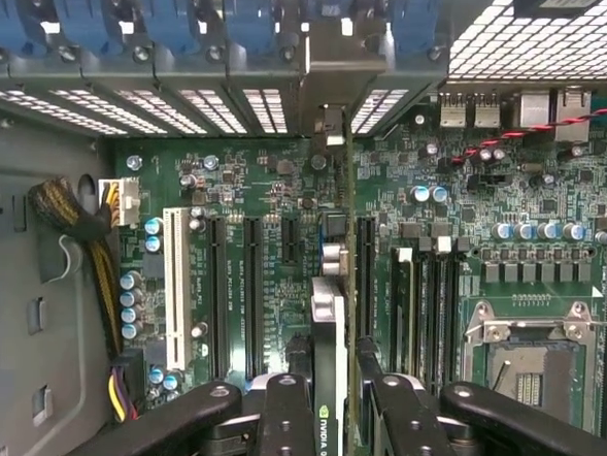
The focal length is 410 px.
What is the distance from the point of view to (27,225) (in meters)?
0.162

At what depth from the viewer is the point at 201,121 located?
0.583ft

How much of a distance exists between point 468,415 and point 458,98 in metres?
0.160

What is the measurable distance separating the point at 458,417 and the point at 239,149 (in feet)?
0.555

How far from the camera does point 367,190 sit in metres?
0.223

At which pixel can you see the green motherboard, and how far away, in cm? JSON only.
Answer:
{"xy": [259, 180], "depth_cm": 22.2}

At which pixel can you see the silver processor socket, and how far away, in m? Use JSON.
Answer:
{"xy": [528, 356], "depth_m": 0.226}

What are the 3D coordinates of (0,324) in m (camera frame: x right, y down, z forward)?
(-0.110, 0.035, 0.148)

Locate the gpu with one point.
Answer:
(332, 325)

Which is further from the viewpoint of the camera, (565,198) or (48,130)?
(565,198)

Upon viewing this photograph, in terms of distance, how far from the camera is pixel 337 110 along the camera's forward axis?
0.155m

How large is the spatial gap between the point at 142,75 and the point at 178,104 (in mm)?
33

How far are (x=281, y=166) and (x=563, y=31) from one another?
0.446 feet

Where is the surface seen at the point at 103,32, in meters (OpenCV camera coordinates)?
(-0.050, -0.049, 0.101)

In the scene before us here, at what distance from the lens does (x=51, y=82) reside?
0.118 meters

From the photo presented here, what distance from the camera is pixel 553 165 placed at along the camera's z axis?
22.2cm

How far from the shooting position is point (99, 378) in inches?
8.51

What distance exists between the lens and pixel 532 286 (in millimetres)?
226

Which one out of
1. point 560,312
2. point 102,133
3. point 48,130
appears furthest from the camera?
point 560,312

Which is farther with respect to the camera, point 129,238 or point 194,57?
point 129,238
